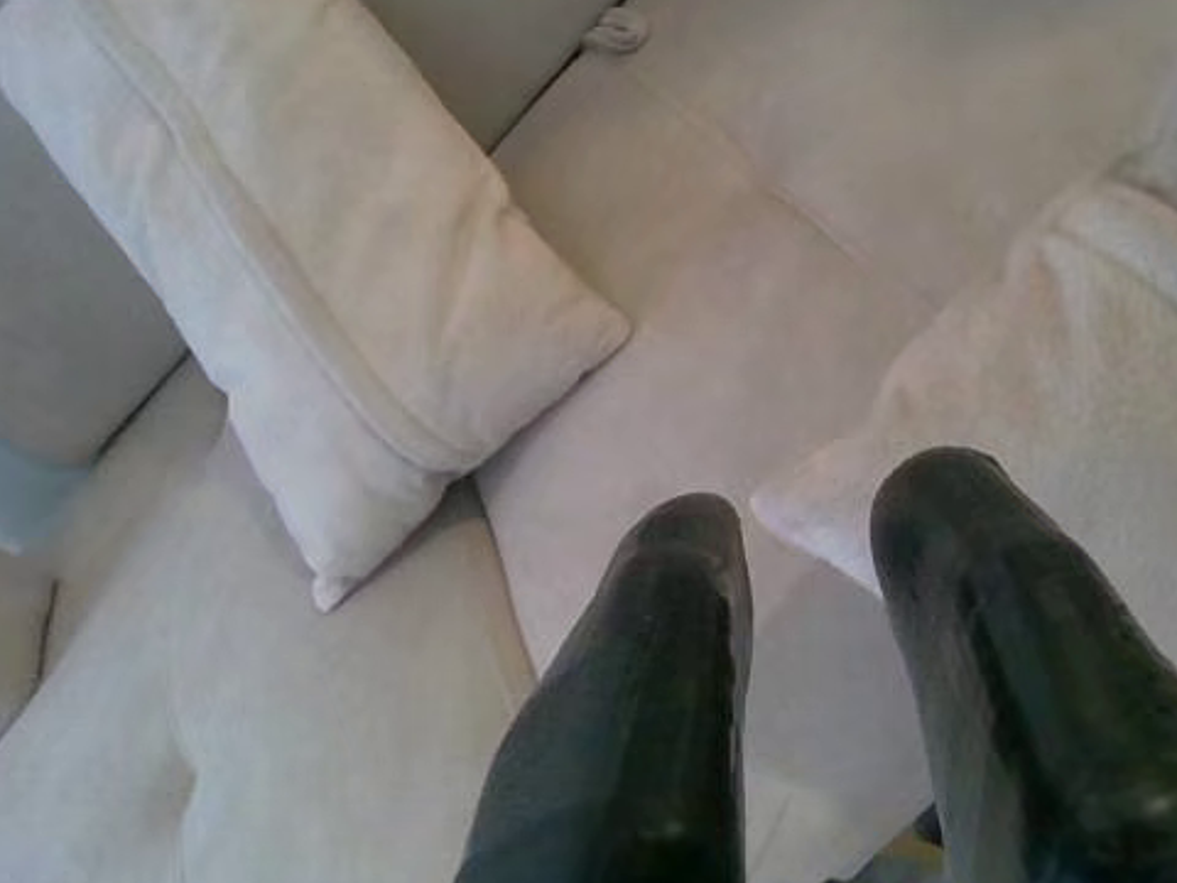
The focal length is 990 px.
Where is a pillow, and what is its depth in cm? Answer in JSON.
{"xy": [327, 234], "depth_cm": 60.2}
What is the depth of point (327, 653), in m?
0.655
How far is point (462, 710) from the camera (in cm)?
55.8
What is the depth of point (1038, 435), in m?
0.288
